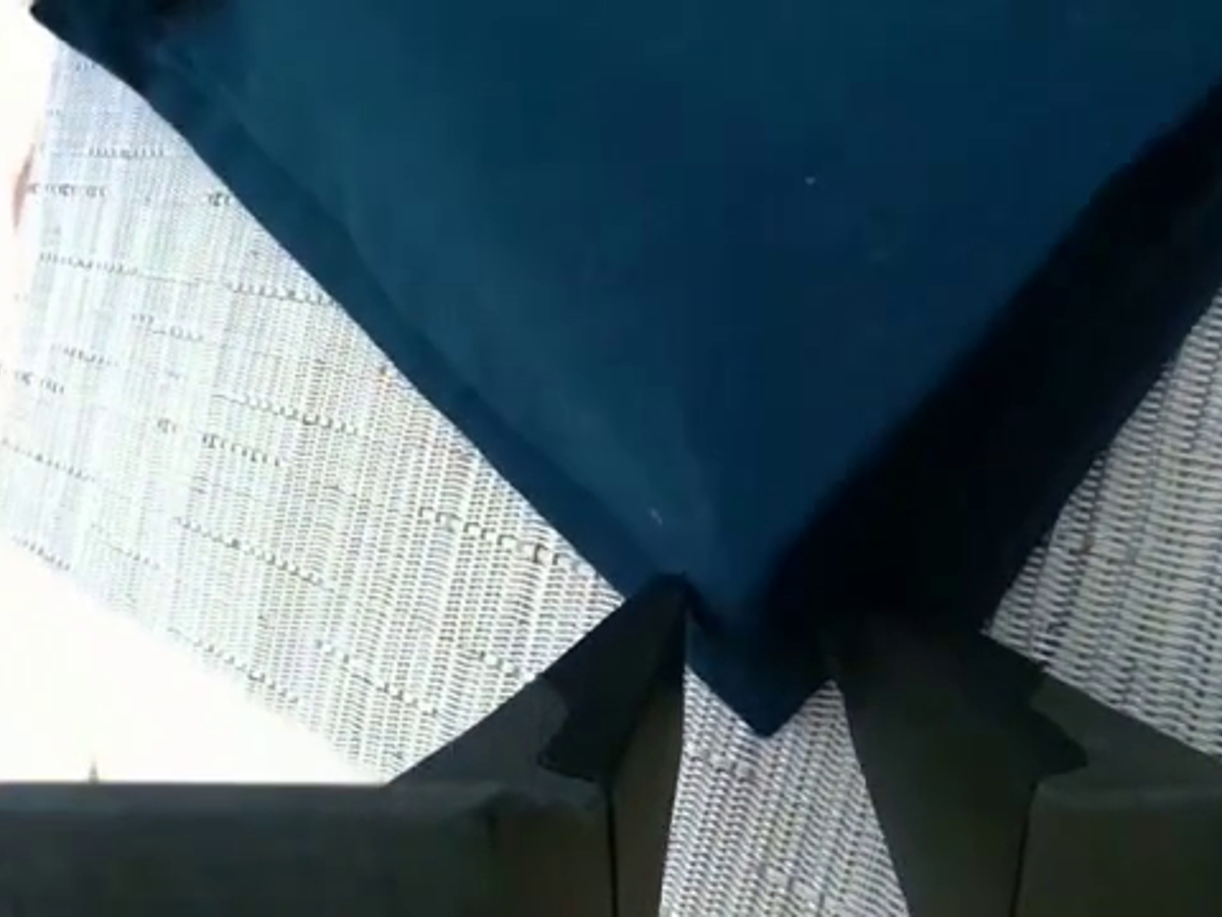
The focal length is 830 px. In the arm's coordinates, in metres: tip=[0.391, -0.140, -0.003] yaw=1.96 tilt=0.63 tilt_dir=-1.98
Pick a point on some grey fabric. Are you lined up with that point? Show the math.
Grey fabric: at (227, 472)
Spot straight below the gripper: (765, 610)
Gap right in the picture ≈ -0.117 m
Gap up in the picture ≈ 0.023 m
Picture right, in the arm's axes = (cos(yaw), sin(yaw)) = (cos(1.96), sin(1.96)) = (-0.379, 0.925)
Picture up, in the arm's axes = (-sin(yaw), cos(yaw)) = (-0.925, -0.379)
Move = gap right · picture right + gap up · picture up = -0.117 · (-0.379, 0.925) + 0.023 · (-0.925, -0.379) = (0.023, -0.117) m
New position = tip + move = (0.391, -0.140) + (0.023, -0.117) = (0.414, -0.257) m
Distance to move = √(0.023² + (-0.117)²) = 0.119 m
Lined up (within 0.02 m)? 0.119 ≥ 0.02, so no
